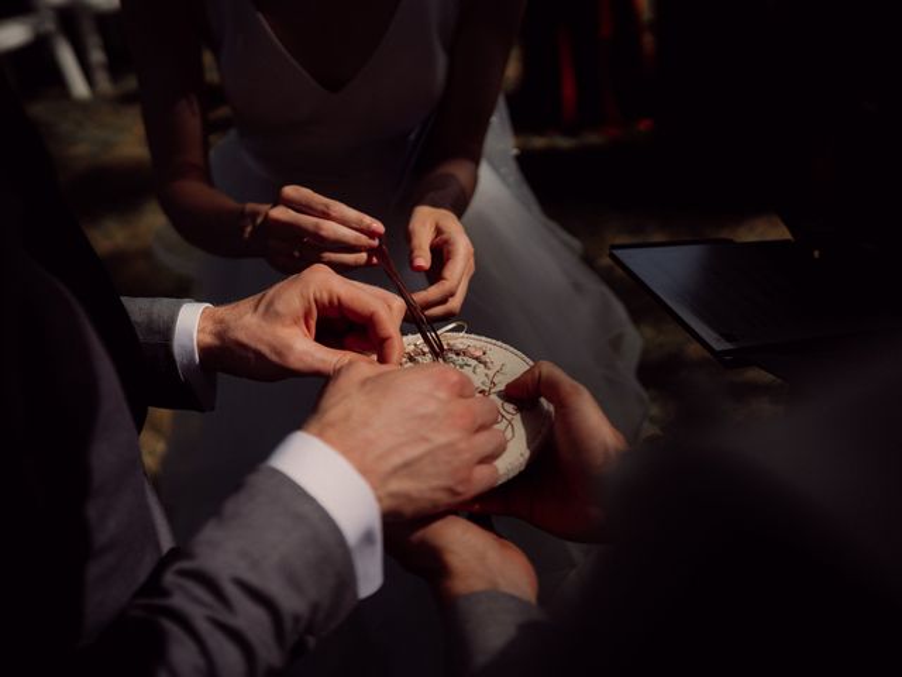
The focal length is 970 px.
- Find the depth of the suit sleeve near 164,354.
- 0.71 m
